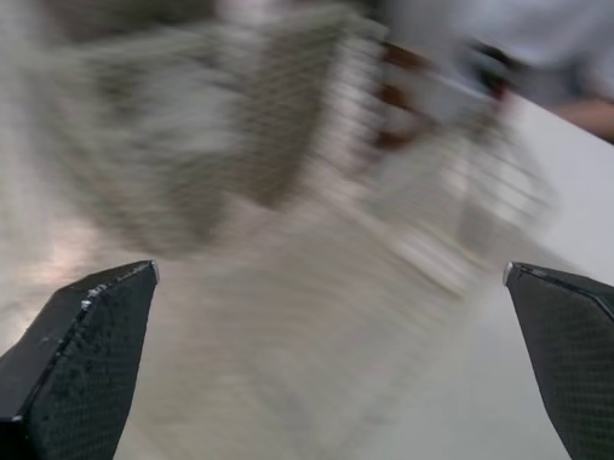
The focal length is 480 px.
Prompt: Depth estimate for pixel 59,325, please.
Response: 7 cm

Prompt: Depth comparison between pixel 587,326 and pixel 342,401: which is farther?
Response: Pixel 342,401

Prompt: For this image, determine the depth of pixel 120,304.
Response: 8 cm

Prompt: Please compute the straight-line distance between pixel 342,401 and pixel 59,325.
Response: 24 cm

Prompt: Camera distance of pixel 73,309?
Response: 7 cm

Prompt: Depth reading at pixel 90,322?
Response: 7 cm

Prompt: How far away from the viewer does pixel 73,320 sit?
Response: 7 cm

